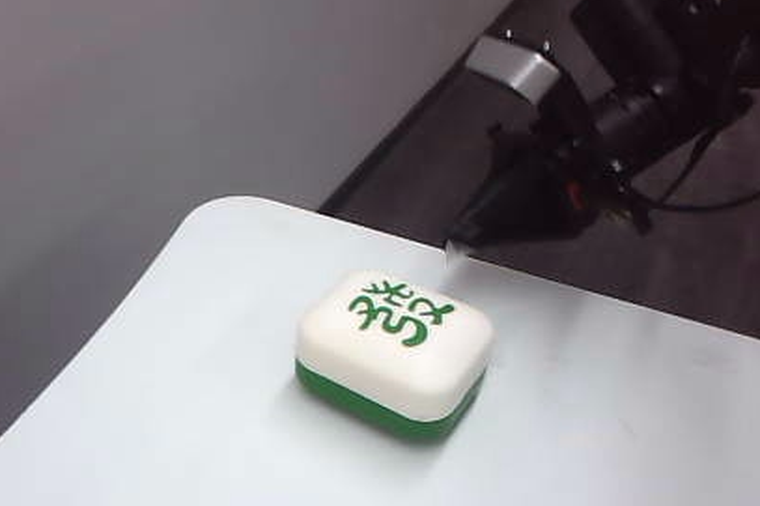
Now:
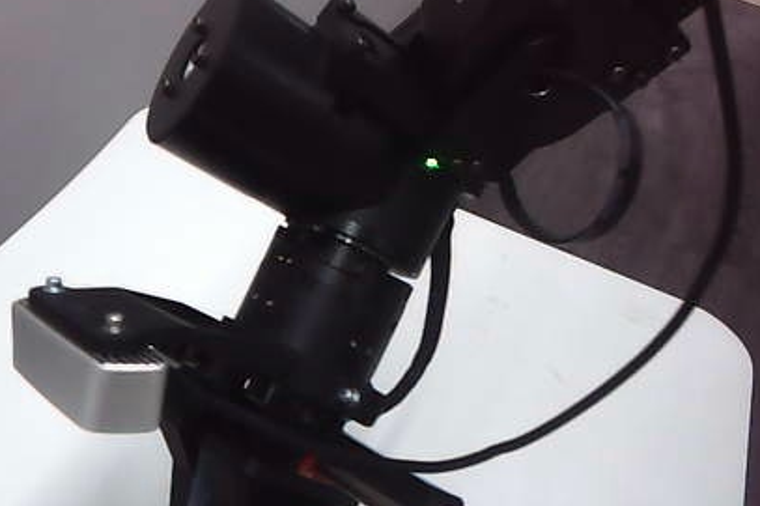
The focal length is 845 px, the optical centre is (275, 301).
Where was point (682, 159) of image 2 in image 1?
[750, 176]
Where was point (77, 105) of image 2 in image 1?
[137, 208]
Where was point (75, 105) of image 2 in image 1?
[136, 208]
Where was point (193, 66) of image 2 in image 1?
moved
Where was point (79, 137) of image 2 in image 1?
[142, 237]
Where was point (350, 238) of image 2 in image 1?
moved
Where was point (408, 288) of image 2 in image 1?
moved
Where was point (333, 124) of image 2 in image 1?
moved
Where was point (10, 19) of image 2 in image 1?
[67, 140]
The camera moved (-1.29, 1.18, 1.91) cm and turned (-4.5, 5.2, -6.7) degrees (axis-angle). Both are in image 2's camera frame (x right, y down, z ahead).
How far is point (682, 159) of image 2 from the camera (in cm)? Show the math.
Same point in image 1: (750, 176)
Lens distortion: small
Corrected for the turn = (750, 176) rotated by (4.5, -5.2, 6.7) degrees = (673, 165)
Disparity in x = 673 - 682 = -9 px, too small to triangulate
Depth ~ 210.6 cm
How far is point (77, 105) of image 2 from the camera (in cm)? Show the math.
Same point in image 1: (137, 208)
Lens distortion: small
Corrected for the turn = (137, 208) rotated by (4.5, -5.2, 6.7) degrees = (71, 117)
Disparity in y = 117 - 105 = 12 px
Pixels from centre = 117 - 301 = -184 px
Depth = (focal length * move down - pixels from centre * move ahead) / disparity = (845 * 1.18 - (-184) * 1.91) / 12 = (997.1 - (-351.44)) / 12 = 1348.54 / 12 = 112.4 cm
